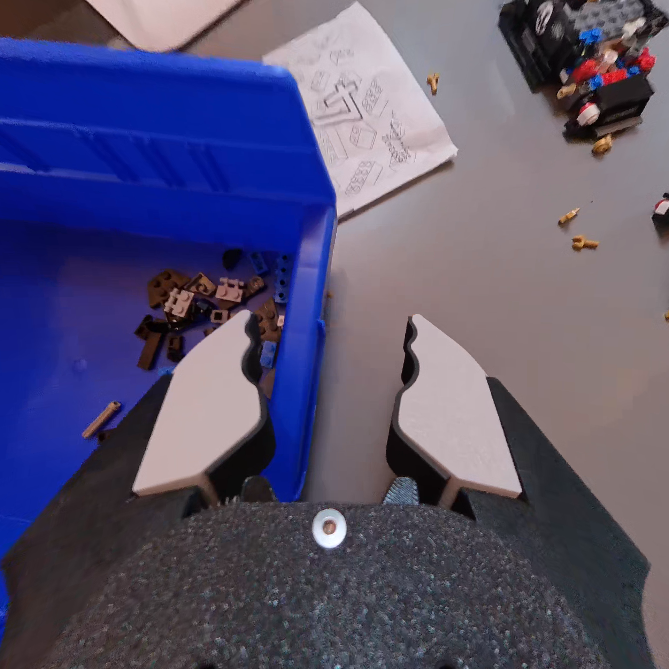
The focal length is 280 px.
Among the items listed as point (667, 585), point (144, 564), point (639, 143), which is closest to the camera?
point (144, 564)

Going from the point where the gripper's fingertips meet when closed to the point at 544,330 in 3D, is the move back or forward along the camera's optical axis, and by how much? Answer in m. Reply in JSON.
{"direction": "forward", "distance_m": 0.031}

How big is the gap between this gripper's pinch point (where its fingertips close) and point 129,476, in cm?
10.2

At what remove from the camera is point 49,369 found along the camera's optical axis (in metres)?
0.177

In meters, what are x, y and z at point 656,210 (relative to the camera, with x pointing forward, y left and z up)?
(0.177, -0.203, 0.078)

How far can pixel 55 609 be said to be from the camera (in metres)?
0.043

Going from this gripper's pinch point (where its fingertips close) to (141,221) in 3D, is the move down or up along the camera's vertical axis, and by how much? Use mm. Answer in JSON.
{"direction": "up", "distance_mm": 60}

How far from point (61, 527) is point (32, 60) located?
5.45 inches

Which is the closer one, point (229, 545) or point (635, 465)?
point (229, 545)

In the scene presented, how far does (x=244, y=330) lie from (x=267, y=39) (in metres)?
0.247

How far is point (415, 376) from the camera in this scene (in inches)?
3.50

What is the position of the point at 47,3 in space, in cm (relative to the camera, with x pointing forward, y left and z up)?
(22.4, 22.9, 26.5)

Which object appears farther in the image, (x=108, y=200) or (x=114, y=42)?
(x=114, y=42)

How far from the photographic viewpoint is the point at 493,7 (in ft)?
0.693

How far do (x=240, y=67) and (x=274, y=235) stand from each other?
3.27 inches

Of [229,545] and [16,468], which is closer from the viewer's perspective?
[229,545]

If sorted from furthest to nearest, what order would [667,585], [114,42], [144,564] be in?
[114,42]
[667,585]
[144,564]

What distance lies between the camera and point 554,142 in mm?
193

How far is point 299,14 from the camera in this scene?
215 mm

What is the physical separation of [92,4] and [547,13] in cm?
33.1

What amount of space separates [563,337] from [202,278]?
9.08 inches

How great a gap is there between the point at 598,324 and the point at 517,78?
18.3cm

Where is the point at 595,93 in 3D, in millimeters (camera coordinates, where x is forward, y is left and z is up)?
(182, -169, 157)

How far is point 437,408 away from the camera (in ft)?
0.254

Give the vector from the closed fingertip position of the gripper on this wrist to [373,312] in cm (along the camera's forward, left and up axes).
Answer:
(3.7, -2.6, 0.4)

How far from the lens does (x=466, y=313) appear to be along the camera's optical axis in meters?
0.178

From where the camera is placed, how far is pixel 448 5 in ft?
0.698
